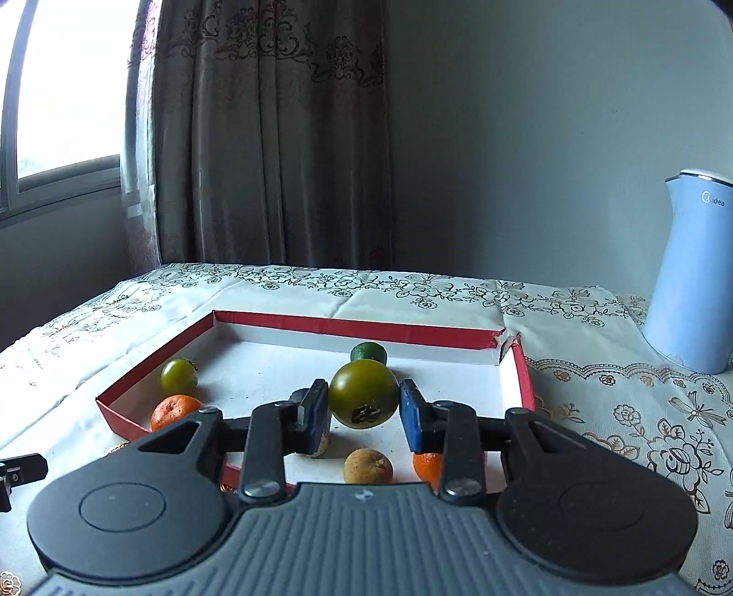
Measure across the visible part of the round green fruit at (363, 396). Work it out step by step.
Actual size ≈ 2.6 cm
Edges: (360, 359), (366, 428)
Size in pixels = sqrt((366 - 360)^2 + (428 - 359)^2) = 69 px
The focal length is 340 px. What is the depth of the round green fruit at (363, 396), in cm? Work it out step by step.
Distance from the camera = focal length * actual size / size in pixels = 340 * 2.6 / 69 = 12.8 cm
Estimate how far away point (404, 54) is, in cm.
100.8
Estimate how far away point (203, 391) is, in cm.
27.6
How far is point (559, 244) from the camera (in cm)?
87.6
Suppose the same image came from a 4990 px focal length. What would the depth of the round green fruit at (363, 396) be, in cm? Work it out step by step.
Distance from the camera = focal length * actual size / size in pixels = 4990 * 2.6 / 69 = 188.0 cm
